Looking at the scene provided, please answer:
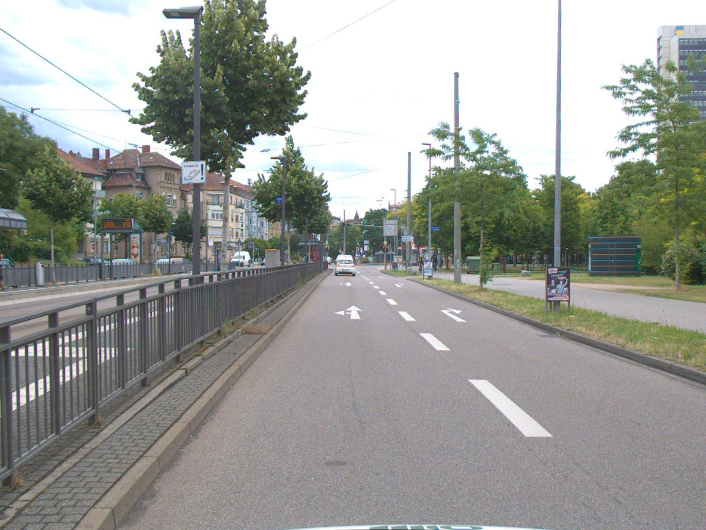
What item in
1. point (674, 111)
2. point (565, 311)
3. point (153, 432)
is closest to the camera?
point (153, 432)

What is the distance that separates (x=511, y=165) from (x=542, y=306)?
11520 mm

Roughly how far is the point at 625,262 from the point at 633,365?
126 feet

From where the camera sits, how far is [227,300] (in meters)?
11.9

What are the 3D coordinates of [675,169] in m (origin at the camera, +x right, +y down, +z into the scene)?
(11.46, -3.22, 24.76)

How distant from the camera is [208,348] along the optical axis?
31.7 feet

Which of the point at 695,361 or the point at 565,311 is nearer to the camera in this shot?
the point at 695,361

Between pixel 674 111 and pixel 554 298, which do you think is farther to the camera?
pixel 674 111

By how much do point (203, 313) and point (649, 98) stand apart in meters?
21.7

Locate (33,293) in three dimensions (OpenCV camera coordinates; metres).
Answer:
(-11.29, 0.95, 25.83)

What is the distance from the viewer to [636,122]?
28.2m

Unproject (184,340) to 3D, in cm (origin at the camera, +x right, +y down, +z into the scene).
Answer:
(-201, 85, 860)

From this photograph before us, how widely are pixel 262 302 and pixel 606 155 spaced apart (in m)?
17.9

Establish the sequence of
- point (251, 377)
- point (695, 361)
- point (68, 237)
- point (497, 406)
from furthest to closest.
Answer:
point (68, 237) → point (695, 361) → point (251, 377) → point (497, 406)

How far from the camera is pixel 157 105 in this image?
12.8 m

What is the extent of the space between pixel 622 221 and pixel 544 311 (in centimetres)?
5387

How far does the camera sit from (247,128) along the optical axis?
14.7m

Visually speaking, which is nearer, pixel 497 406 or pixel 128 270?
pixel 497 406

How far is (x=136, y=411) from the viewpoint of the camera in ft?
20.1

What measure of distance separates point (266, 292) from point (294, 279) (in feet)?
33.4

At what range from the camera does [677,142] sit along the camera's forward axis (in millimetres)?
27634

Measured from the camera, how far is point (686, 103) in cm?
2502

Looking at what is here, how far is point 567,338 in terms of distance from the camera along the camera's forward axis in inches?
556
